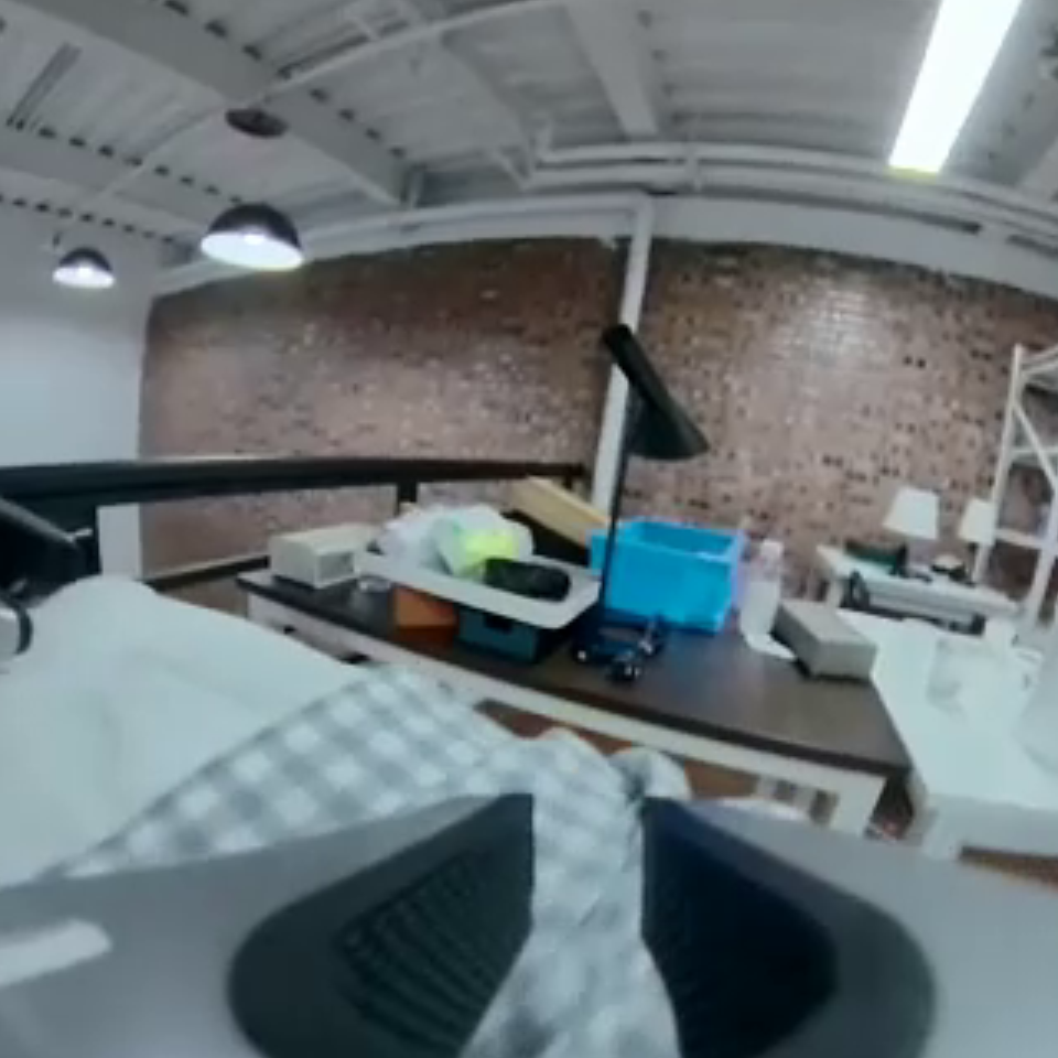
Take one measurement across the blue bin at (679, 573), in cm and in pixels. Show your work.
Real span ≈ 24.1 cm
Opposite edges: (616, 564), (737, 584)
Apparent span = sqrt((737 - 616)^2 + (584 - 564)^2) = 123 px
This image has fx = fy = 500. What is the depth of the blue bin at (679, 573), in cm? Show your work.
Depth = focal length * real span / apparent span = 500 * 24.1 / 123 = 98.0 cm
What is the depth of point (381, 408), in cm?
343.4
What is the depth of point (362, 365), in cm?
344.8
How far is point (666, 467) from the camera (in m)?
2.815
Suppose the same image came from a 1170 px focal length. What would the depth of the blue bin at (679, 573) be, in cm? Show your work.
Depth = focal length * real span / apparent span = 1170 * 24.1 / 123 = 229.2 cm
